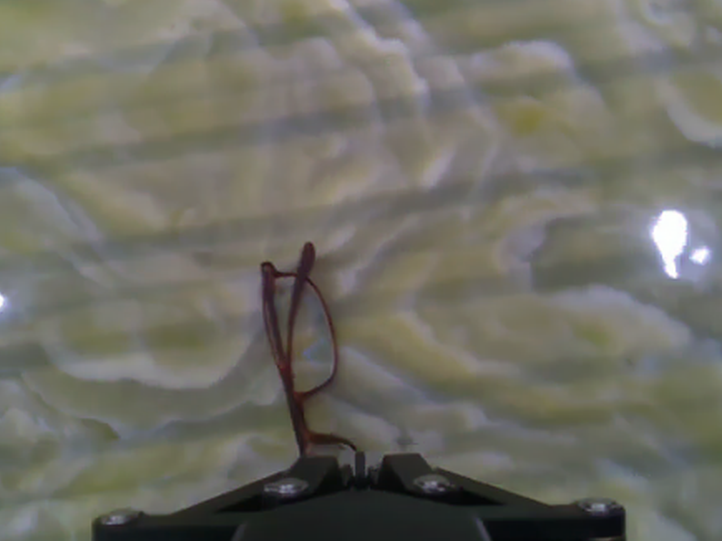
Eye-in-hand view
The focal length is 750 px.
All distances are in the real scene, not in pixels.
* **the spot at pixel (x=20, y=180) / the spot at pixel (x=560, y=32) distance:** 23.6 centimetres
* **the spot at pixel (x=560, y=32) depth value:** 31.0 centimetres
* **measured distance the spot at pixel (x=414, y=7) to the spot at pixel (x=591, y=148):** 9.5 centimetres
